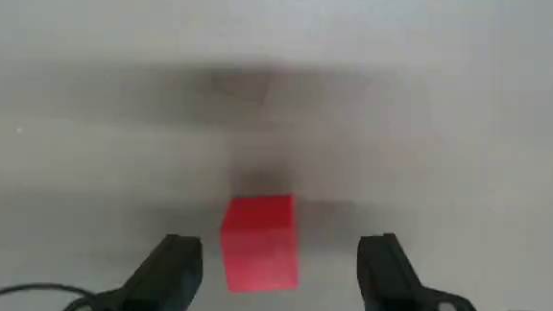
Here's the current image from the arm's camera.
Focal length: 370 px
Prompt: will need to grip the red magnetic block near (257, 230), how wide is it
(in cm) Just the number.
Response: 3.4

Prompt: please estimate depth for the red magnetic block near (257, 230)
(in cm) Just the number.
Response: 17.3

